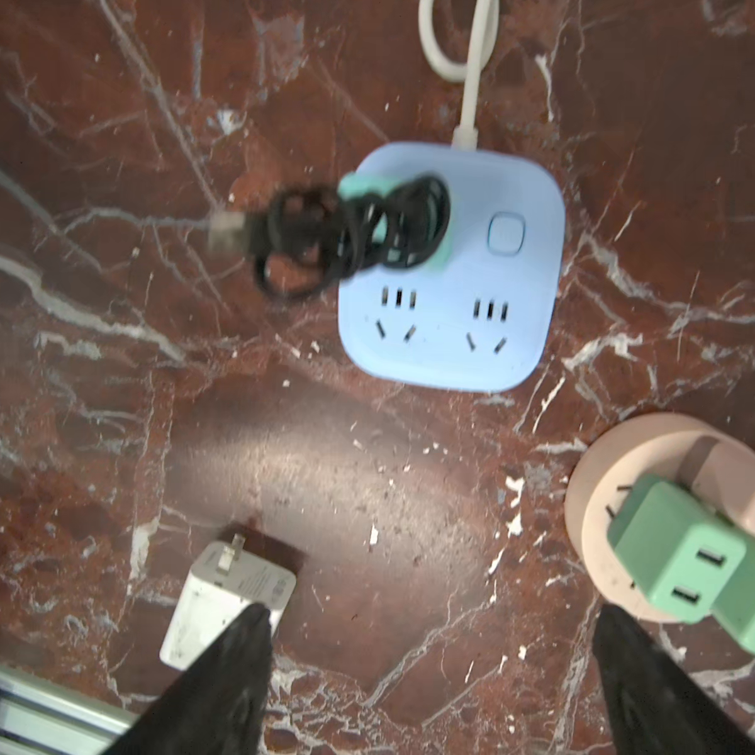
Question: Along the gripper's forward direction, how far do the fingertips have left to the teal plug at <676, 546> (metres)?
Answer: 0.062

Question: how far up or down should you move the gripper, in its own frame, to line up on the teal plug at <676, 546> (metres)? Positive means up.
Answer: -0.045

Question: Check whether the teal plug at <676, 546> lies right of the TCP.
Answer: yes

